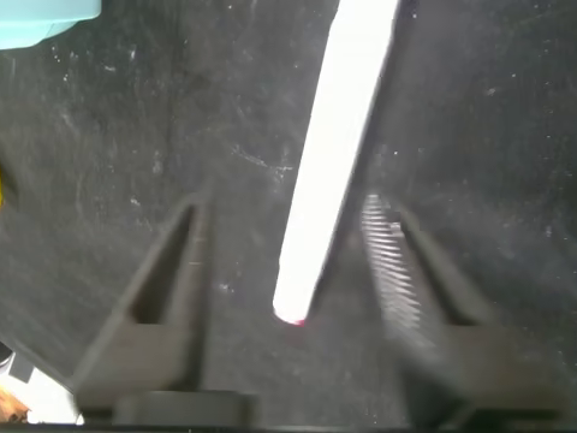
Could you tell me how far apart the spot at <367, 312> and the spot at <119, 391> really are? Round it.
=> ~12 cm
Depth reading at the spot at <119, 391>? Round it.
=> ~6 cm
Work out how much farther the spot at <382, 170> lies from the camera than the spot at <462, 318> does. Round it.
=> ~5 cm
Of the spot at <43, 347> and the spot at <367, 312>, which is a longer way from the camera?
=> the spot at <43, 347>
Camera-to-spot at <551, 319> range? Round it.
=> ~14 cm
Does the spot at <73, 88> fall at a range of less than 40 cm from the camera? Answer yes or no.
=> yes
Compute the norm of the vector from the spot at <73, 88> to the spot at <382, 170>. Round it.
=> ~15 cm
